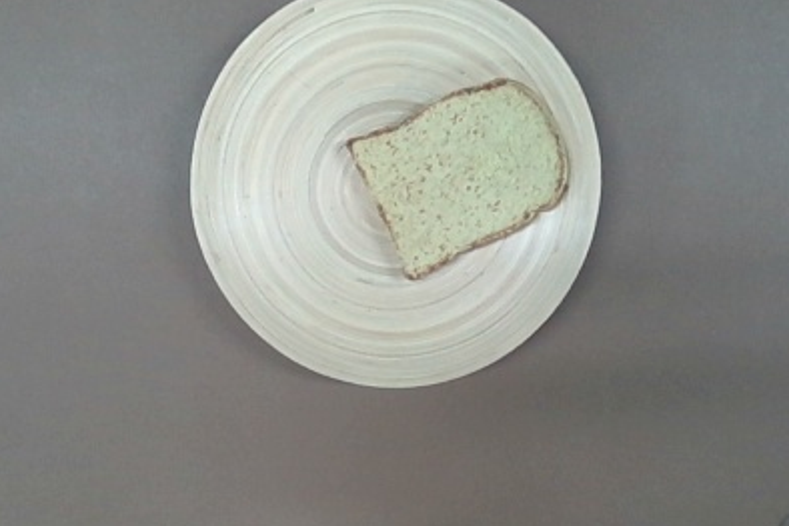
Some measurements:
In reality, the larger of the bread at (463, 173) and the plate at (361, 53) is the plate.
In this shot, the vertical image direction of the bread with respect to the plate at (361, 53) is down.
